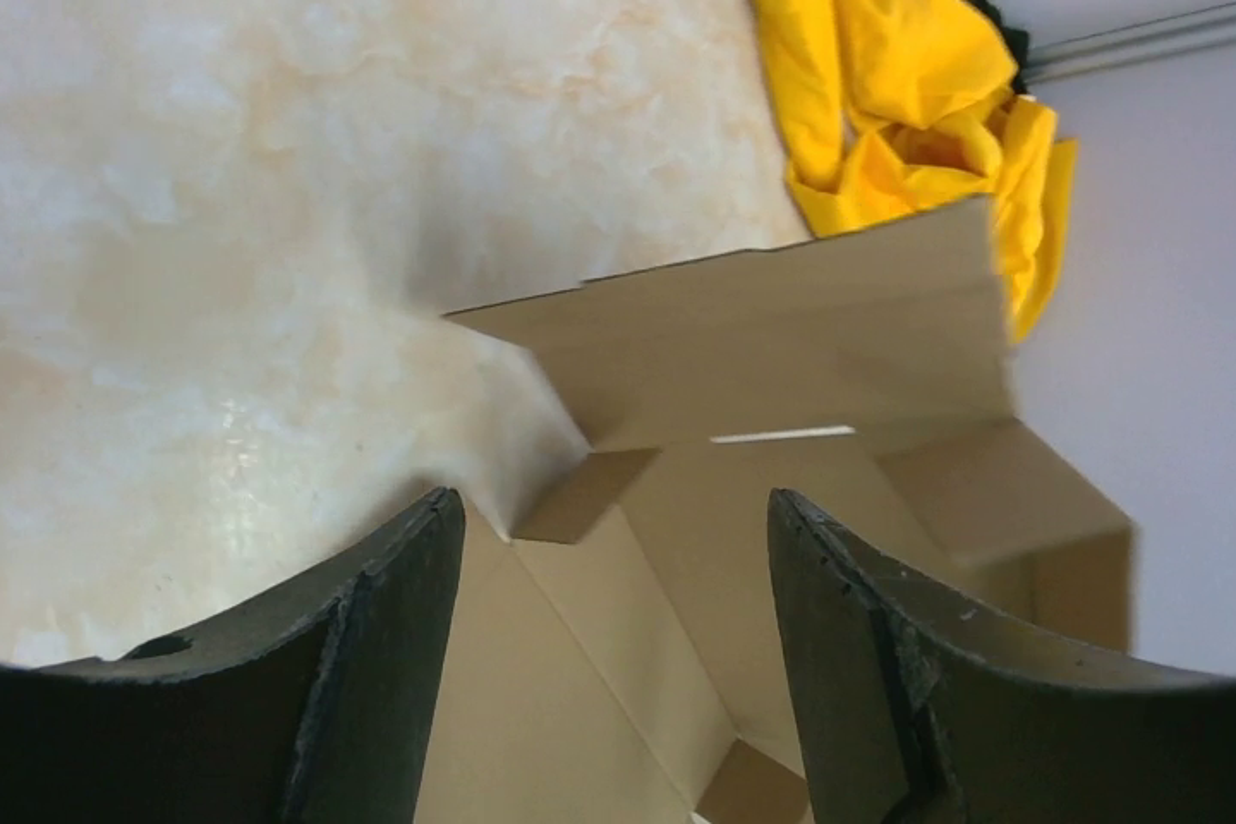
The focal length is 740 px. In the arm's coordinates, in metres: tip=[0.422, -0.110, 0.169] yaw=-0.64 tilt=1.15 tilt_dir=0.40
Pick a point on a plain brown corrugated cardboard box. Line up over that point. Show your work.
Plain brown corrugated cardboard box: pixel (613, 720)
Going straight down, the gripper lands at: (283, 482)
Error right in the image ~ 0.180 m
Error up in the image ~ -0.130 m
Image right, in the arm's axes = (cos(yaw), sin(yaw)) = (cos(-0.64), sin(-0.64)) = (0.802, -0.597)
Image up, in the arm's axes = (-sin(yaw), cos(yaw)) = (0.597, 0.802)
Move = error right * image right + error up * image up = 0.180 * (0.802, -0.597) + (-0.130) * (0.597, 0.802) = (0.067, -0.212) m
Goal = tip + move = (0.422, -0.110) + (0.067, -0.212) = (0.489, -0.322) m
Distance to move = sqrt(0.067**2 + (-0.212)**2) = 0.222 m
Lined up to begin with (within 0.02 m)? 0.222 >= 0.02, so no
